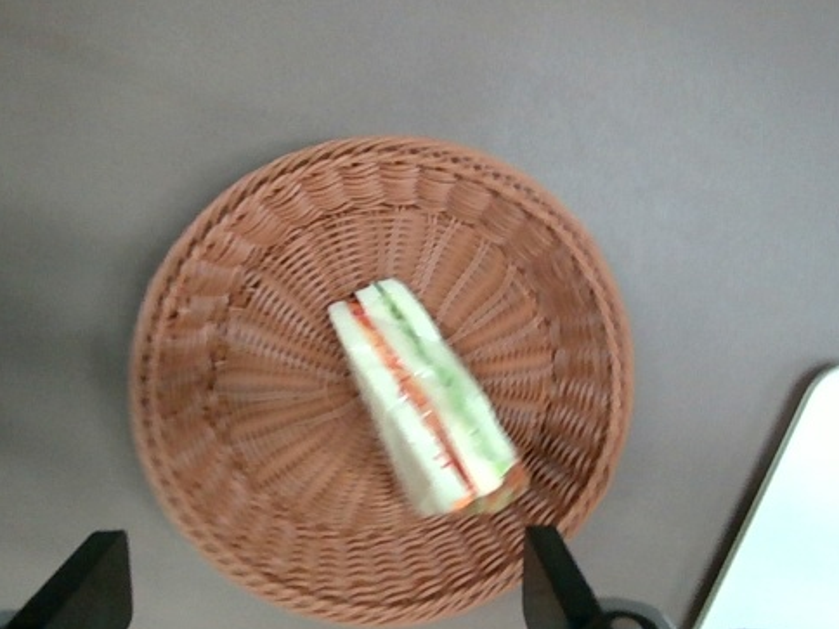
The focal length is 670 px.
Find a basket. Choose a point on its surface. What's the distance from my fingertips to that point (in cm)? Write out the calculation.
Where the fingertips would meet: at (367, 525), depth ≈ 16.3 cm
Basket: at (231, 406), depth ≈ 42.4 cm
Forward = object depth - fingertip depth = 42.4 - 16.3 = 26.1 cm
Right of the fingertips ≈ -10.5 cm
Down from the fingertips ≈ 0.8 cm
Straight-line distance = sqrt(forward^2 + right^2 + down^2) = sqrt(26.1^2 + (-10.5)^2 + 0.8^2) = 28.1 cm
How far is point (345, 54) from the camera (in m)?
0.41
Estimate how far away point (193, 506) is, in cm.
39.3
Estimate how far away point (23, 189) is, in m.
0.40
